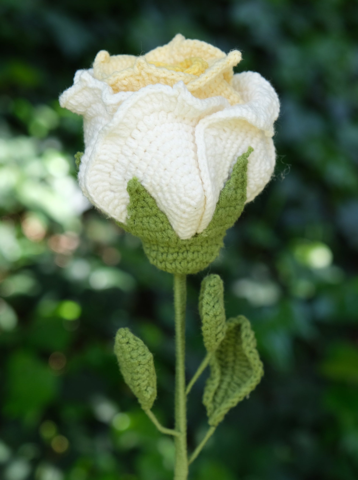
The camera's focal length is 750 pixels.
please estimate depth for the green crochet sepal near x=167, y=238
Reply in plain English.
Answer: Looking through the camera, the green crochet sepal near x=167, y=238 is about 0.288m away.
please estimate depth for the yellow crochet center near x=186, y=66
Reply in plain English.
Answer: Looking through the camera, the yellow crochet center near x=186, y=66 is about 0.307m away.
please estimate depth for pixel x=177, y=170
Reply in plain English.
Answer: Looking through the camera, pixel x=177, y=170 is about 0.275m away.
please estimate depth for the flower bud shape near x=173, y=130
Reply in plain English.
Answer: Looking through the camera, the flower bud shape near x=173, y=130 is about 0.278m away.
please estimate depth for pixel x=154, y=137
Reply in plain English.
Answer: Looking through the camera, pixel x=154, y=137 is about 0.279m away.
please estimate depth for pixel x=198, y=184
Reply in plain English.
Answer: Looking through the camera, pixel x=198, y=184 is about 0.274m away.
